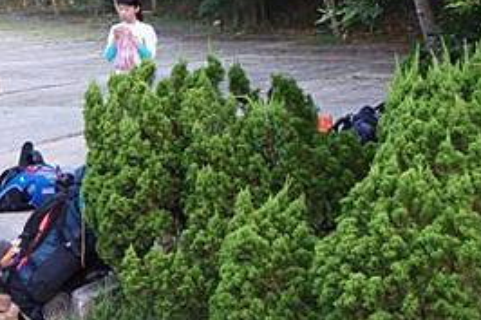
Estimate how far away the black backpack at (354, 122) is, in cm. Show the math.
Edge pixels: (331, 126), (378, 126)
Actual span ≈ 25.2 cm
Apparent span = 378 − 331 = 47 px
Focal length ≈ 1080 px
Distance = focal length × actual span ÷ apparent span = 1080 × 25.2 ÷ 47 = 579.1 cm
